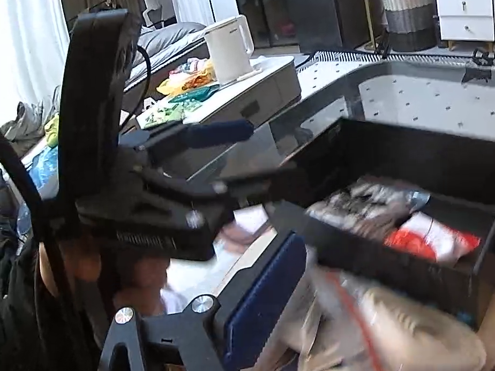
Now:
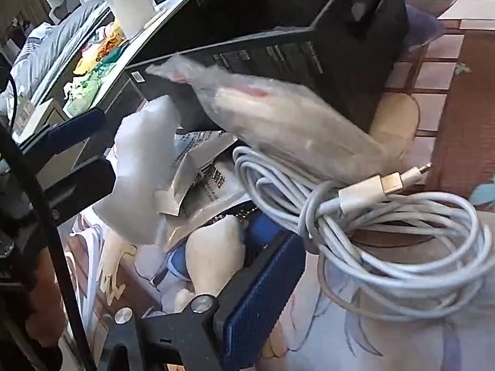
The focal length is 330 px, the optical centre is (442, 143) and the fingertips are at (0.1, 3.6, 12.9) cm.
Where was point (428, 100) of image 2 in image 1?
out of view
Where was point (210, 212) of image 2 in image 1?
[341, 352]
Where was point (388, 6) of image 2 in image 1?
out of view
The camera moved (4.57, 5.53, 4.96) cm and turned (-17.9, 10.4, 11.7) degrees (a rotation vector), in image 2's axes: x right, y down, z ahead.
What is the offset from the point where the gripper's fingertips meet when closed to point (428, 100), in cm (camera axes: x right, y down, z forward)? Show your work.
Same point in image 1: out of view, so can't triangulate
Depth ≈ 18.8 cm
Right of the camera = (x − centre x) × depth / focal length = (428 − 442) × 18.8 / 330 = -0.8 cm
Down from the camera = (y − centre y) × depth / focal length = (100 − 143) × 18.8 / 330 = -2.4 cm
From the fingertips = (right, down, depth) − fingertips = (-0.8, -2.4, 18.8) − (0.1, 3.6, 12.9) = (-0.9, -6.0, 5.9) cm
If I closed now, would that point be between the fingertips? no
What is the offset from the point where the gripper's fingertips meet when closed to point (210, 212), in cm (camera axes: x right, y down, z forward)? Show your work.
Same point in image 1: (341, 352)
Lens distortion: too large to triangulate
Depth ≈ 13.9 cm
Right of the camera ≈ -12.2 cm
Down from the camera ≈ 3.6 cm
From the fingertips = (right, down, depth) − fingertips = (-12.2, 3.6, 13.9) − (0.1, 3.6, 12.9) = (-12.3, 0.0, 1.0) cm
If I closed now, would that point be between the fingertips? no
